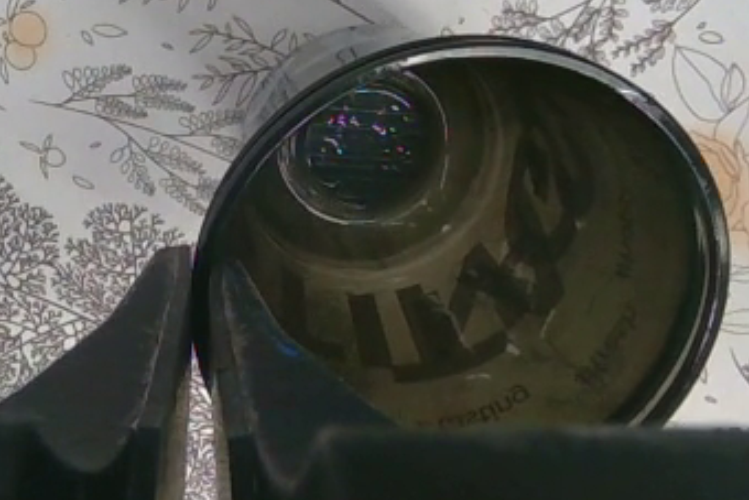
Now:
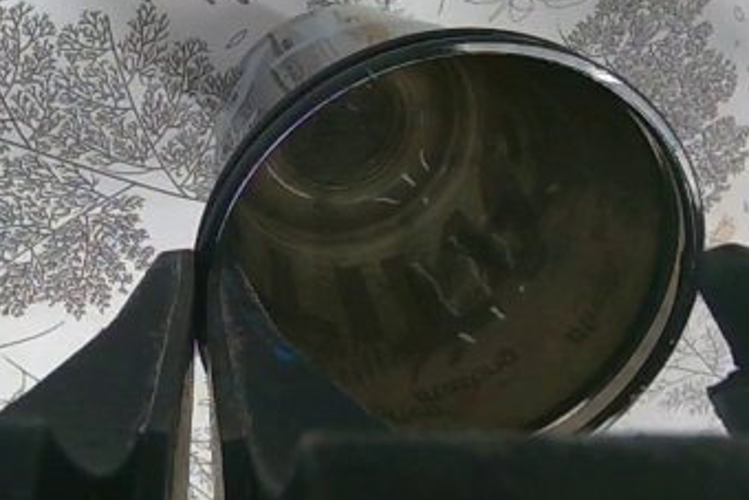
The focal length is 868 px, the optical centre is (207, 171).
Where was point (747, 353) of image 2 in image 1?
out of view
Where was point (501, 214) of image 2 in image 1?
moved
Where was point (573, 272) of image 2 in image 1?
moved
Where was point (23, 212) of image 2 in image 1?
hidden
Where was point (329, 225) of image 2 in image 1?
moved
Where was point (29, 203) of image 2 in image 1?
hidden
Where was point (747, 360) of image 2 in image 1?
out of view
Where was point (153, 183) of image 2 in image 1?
hidden
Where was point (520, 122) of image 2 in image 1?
moved
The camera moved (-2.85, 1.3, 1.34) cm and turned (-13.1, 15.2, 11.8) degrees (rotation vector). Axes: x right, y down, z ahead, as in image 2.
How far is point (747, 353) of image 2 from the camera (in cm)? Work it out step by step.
In image 1: out of view, so can't triangulate
Estimated depth ≈ 21.8 cm
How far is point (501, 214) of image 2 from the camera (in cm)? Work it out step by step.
In image 1: it moved, so can't triangulate
Estimated depth ≈ 18.3 cm
